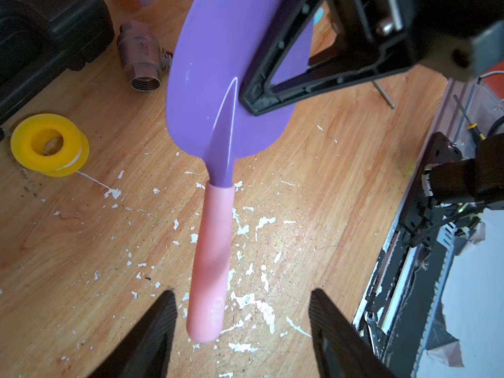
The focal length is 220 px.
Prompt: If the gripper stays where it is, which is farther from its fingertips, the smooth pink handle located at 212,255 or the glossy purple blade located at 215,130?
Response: glossy purple blade

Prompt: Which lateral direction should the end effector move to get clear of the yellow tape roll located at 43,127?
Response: right

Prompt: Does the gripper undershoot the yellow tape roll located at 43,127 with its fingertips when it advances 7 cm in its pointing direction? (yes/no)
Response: Yes

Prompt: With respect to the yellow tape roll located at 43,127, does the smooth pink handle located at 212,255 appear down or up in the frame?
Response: down

